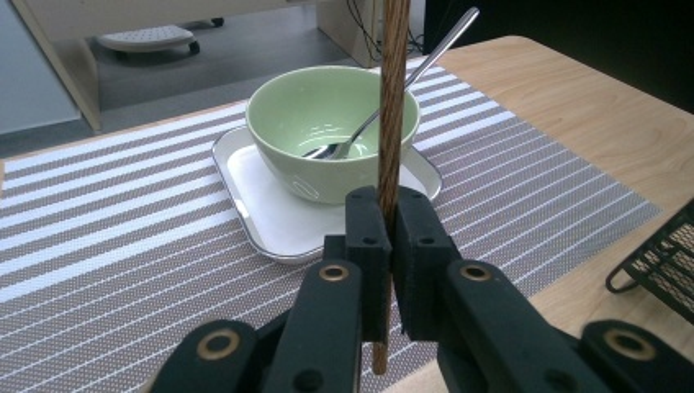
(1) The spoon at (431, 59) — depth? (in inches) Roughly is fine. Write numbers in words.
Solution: Ten inches.
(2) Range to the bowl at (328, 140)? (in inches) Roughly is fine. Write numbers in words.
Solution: Twelve inches.
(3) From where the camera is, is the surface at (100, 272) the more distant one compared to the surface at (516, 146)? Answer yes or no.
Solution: No.
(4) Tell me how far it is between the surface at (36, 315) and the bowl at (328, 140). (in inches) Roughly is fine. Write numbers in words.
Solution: Nine inches.
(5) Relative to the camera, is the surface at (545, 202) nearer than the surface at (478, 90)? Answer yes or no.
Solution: Yes.
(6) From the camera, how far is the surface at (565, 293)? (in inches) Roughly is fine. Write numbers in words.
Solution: Nine inches.
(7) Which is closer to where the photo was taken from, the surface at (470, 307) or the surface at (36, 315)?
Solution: The surface at (470, 307).
